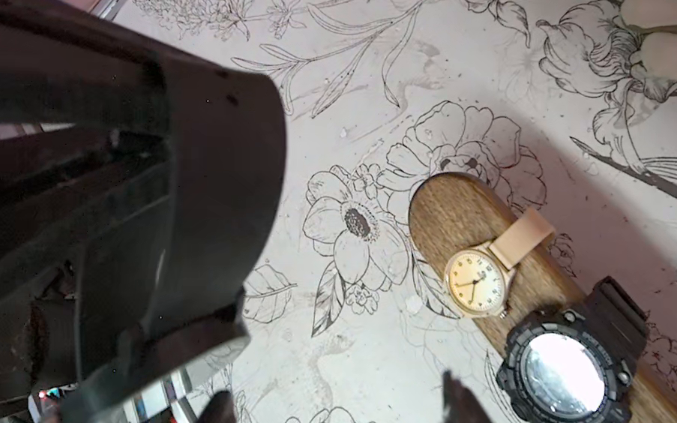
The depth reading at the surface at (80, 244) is 0.099 meters.
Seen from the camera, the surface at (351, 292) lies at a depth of 0.377 meters.
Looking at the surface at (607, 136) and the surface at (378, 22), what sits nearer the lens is the surface at (607, 136).
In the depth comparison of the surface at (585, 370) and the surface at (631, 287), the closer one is the surface at (585, 370).
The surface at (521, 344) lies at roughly 0.243 meters from the camera.
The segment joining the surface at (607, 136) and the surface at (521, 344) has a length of 0.160 meters.
